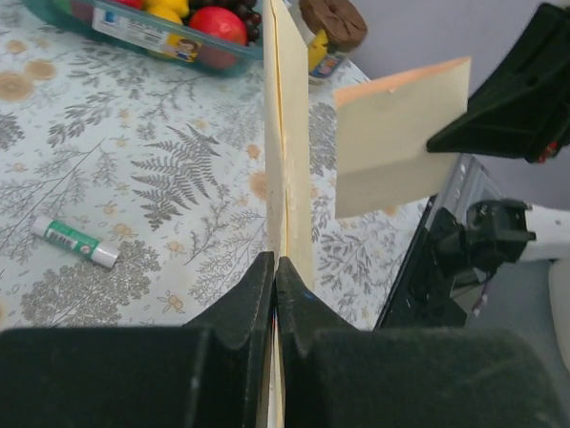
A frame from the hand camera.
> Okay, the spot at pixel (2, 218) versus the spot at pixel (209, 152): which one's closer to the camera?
the spot at pixel (2, 218)
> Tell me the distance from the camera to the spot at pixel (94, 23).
about 442 millimeters
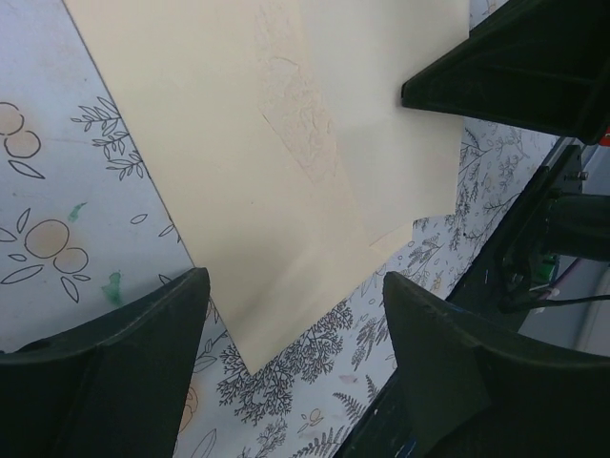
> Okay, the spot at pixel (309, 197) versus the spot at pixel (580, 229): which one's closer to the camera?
the spot at pixel (309, 197)
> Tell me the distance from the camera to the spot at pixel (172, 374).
about 110 millimeters
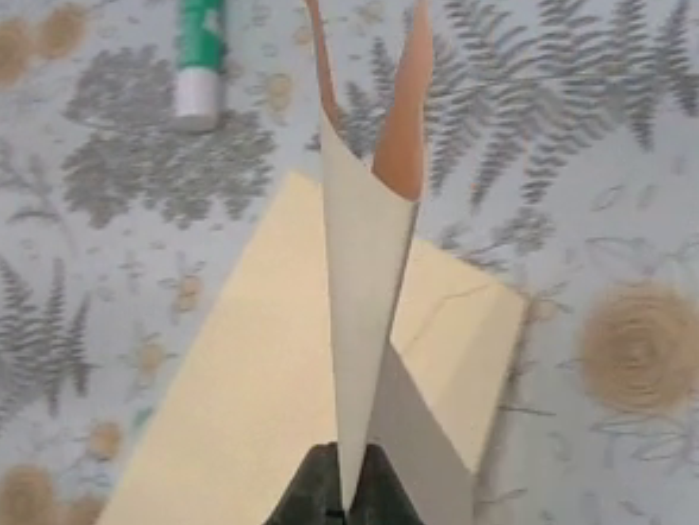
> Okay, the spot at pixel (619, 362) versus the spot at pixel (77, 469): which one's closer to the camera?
the spot at pixel (619, 362)
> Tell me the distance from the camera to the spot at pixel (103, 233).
about 444 millimeters
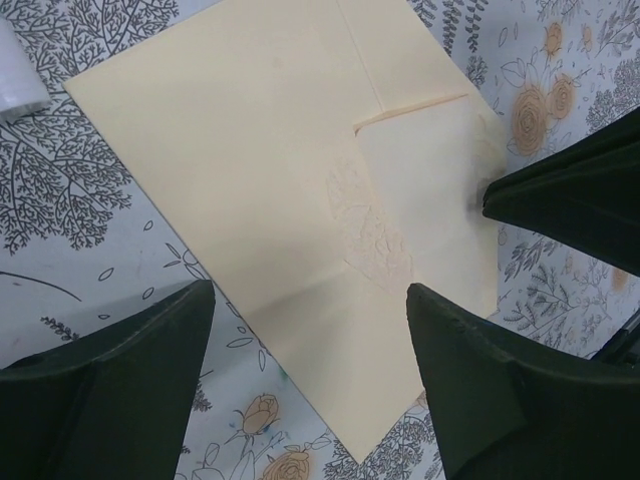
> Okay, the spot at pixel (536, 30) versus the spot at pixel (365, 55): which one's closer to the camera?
the spot at pixel (365, 55)
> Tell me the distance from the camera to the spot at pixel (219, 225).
about 150 millimeters
